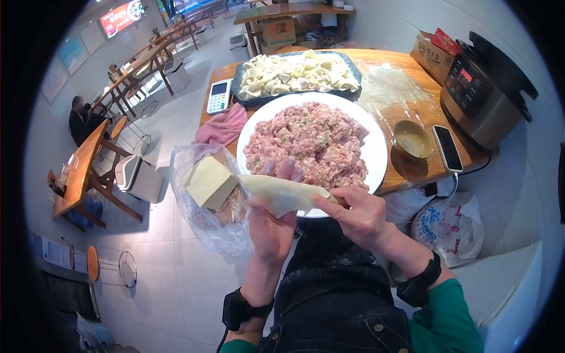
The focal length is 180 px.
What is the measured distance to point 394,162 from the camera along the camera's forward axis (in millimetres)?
412

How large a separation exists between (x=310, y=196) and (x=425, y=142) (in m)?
0.38

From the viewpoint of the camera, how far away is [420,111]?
491mm

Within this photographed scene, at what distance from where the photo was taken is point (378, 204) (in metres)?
0.24

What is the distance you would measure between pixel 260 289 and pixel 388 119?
0.54 metres

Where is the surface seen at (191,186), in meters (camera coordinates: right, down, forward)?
(-0.237, 0.006, 0.356)

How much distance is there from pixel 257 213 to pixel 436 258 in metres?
0.32

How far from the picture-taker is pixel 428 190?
74.6cm

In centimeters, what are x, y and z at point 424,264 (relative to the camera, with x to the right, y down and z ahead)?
(22.0, 14.0, 23.4)

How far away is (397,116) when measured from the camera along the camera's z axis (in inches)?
18.74

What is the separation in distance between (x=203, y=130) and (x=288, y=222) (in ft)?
1.14

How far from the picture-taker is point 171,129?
1605mm

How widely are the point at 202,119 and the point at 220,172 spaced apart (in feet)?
0.88

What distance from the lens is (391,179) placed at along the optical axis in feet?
1.30

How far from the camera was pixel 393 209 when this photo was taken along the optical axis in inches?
35.41

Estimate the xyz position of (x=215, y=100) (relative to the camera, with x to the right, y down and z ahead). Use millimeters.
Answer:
(-266, -269, 500)

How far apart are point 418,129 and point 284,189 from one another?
1.328 ft

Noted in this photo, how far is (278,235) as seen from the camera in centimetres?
25.8
